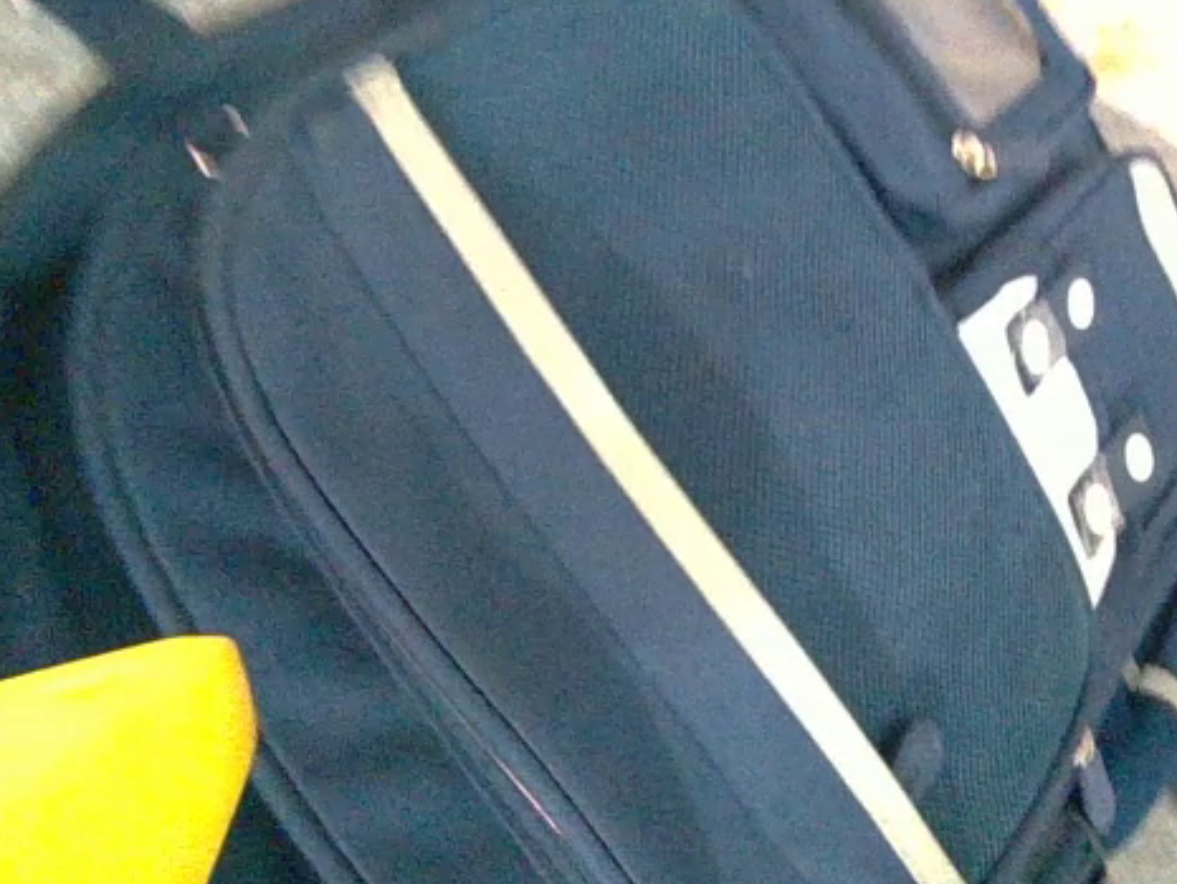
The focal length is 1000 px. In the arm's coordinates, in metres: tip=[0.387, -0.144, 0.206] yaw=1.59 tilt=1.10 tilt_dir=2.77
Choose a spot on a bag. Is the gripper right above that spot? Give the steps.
Bag: at (684, 340)
Where the gripper would land: (338, 783)
Offset right in the picture: about 0.050 m
Offset up in the picture: about 0.091 m
Picture right, in the arm's axes = (cos(yaw), sin(yaw)) = (cos(1.59), sin(1.59)) = (-0.019, 1.000)
Picture up, in the arm's axes = (-sin(yaw), cos(yaw)) = (-1.000, -0.019)
Move = offset right * picture right + offset up * picture up = 0.050 * (-0.019, 1.000) + 0.091 * (-1.000, -0.019) = (-0.092, 0.048) m
Target = tip + move = (0.387, -0.144) + (-0.092, 0.048) = (0.295, -0.096) m
Distance to move = sqrt((-0.092)^2 + 0.048^2) = 0.104 m
Lined up (within 0.02 m)? 0.104 >= 0.02, so no
